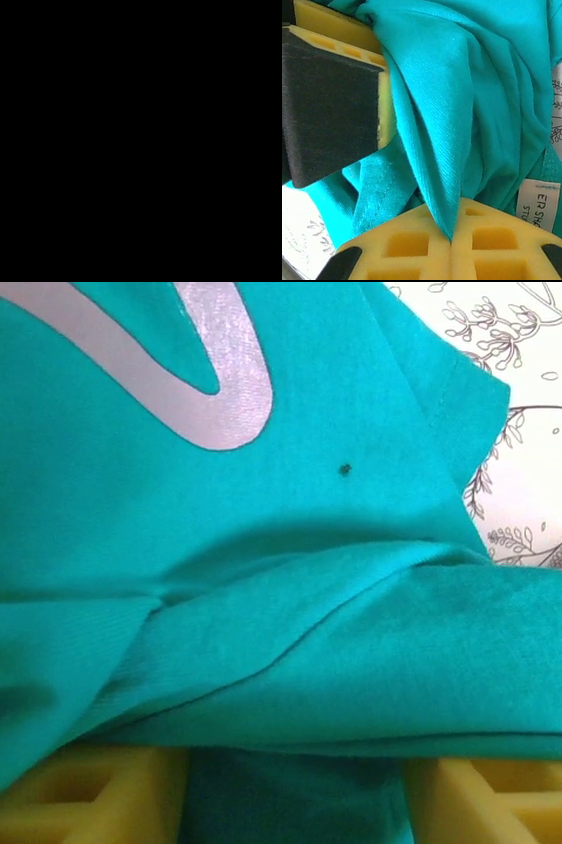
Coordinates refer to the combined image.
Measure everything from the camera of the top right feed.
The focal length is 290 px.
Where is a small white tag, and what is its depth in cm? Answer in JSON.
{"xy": [538, 210], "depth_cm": 12.2}
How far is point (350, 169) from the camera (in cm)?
12.7
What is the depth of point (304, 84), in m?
0.092
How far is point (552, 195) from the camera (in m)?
0.121
